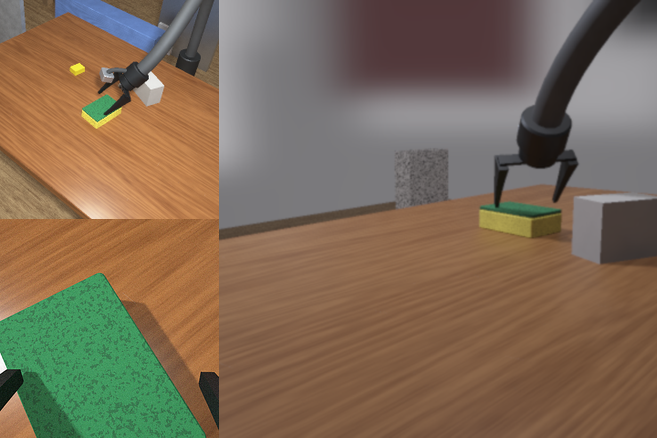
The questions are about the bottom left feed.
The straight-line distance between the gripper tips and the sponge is 11 millimetres.
